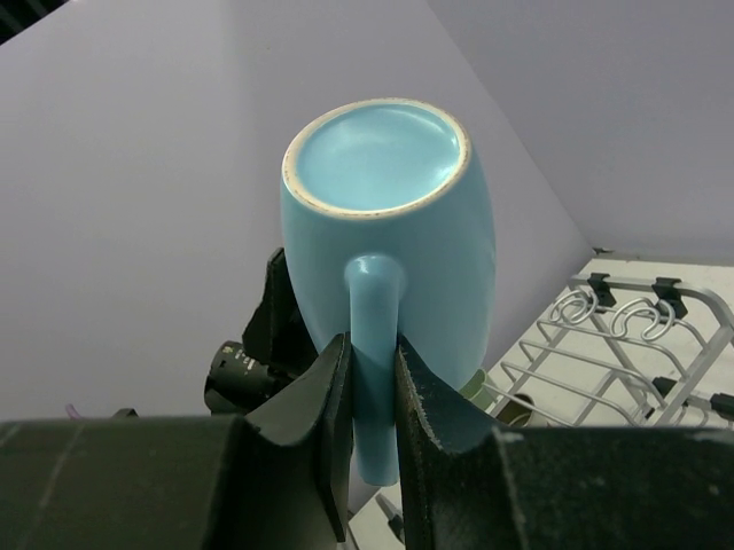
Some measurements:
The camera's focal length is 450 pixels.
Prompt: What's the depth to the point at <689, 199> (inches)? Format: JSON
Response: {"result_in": 26.3}

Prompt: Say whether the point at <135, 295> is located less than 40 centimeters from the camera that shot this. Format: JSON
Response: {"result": false}

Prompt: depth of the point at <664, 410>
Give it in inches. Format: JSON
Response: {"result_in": 13.0}

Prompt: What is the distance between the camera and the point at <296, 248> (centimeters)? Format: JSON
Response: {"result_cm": 13.3}

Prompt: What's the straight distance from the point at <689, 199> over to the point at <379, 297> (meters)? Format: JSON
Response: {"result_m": 0.736}

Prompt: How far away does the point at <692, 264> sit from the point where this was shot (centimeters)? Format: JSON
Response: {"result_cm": 73.4}

